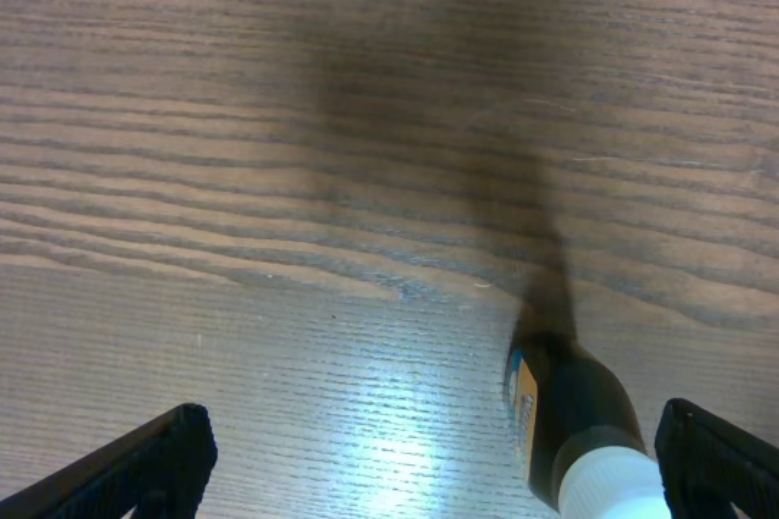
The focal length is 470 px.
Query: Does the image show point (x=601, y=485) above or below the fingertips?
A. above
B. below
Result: B.
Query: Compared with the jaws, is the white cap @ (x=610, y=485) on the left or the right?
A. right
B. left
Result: A.
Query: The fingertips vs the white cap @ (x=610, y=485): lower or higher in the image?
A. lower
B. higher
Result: B.
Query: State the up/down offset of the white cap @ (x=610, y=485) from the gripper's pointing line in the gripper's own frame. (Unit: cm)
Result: Down by 1.8 centimeters
